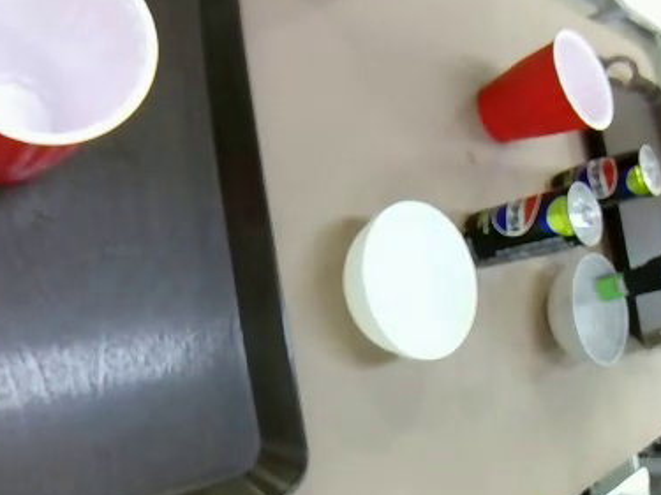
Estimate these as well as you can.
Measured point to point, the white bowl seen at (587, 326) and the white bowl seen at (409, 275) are 27 centimeters apart.
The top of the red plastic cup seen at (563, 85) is 11 centimeters above the tabletop.
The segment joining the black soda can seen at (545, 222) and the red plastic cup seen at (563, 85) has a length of 13 centimeters.
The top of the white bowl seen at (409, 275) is 5 centimeters above the tabletop.
